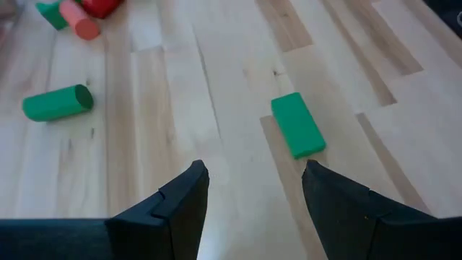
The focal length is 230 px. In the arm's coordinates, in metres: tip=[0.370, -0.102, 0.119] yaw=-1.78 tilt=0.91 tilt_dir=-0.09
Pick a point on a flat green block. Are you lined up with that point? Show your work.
Flat green block: pixel (297, 124)
Spot straight below the gripper: (265, 219)
Offset right in the image ≈ 0.037 m
Offset up in the image ≈ 0.078 m
Image right, in the arm's axes = (cos(yaw), sin(yaw)) = (cos(-1.78), sin(-1.78)) = (-0.208, -0.978)
Image up, in the arm's axes = (-sin(yaw), cos(yaw)) = (0.978, -0.208)
Move = offset right * image right + offset up * image up = 0.037 * (-0.208, -0.978) + 0.078 * (0.978, -0.208) = (0.069, -0.052) m
Goal = tip + move = (0.370, -0.102) + (0.069, -0.052) = (0.439, -0.154) m
Distance to move = sqrt(0.069^2 + (-0.052)^2) = 0.086 m
Lined up (within 0.02 m)? 0.086 >= 0.02, so no
